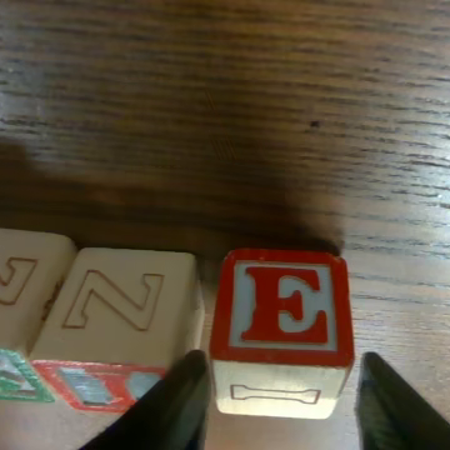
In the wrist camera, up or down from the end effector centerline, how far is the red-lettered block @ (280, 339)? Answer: 14mm up
